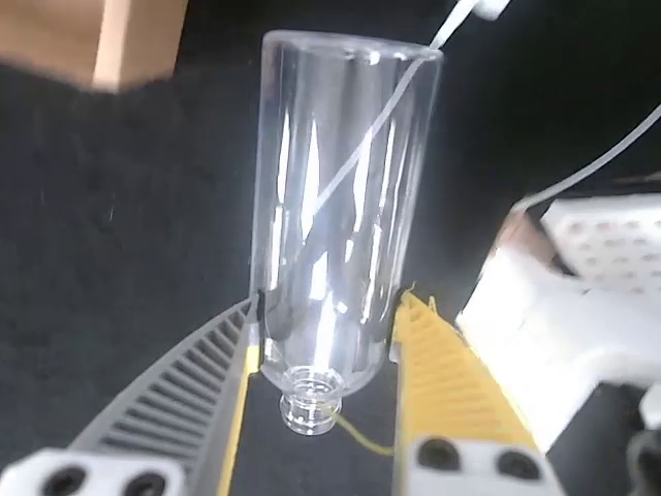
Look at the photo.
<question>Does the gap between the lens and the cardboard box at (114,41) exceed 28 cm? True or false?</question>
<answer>false</answer>
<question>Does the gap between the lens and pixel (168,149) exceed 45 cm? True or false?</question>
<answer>false</answer>
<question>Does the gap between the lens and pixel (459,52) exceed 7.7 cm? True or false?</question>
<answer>true</answer>
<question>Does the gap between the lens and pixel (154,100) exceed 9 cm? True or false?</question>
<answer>true</answer>
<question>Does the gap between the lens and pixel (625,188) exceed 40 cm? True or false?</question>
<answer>false</answer>
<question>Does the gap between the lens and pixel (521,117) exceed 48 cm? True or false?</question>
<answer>false</answer>
